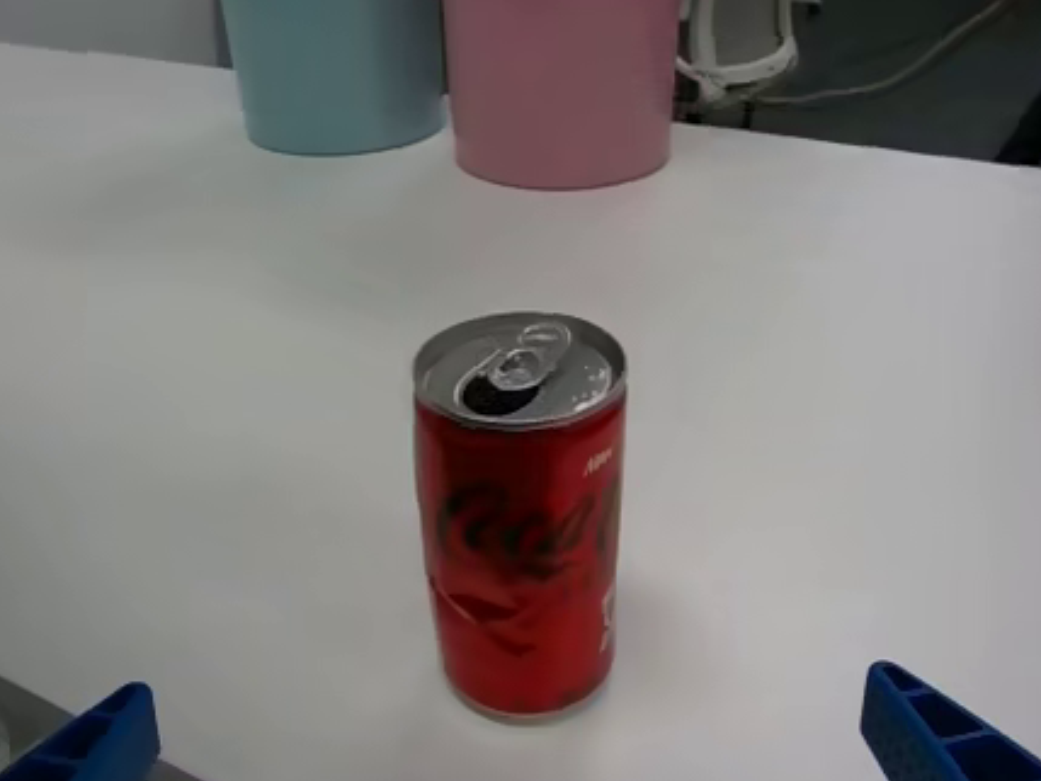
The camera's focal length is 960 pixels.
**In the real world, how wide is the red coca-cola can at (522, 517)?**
roughly 5.0 cm

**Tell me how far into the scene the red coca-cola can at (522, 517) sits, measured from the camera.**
That's 22.4 cm.

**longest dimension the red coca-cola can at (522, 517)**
Best guess, 11.2 cm.

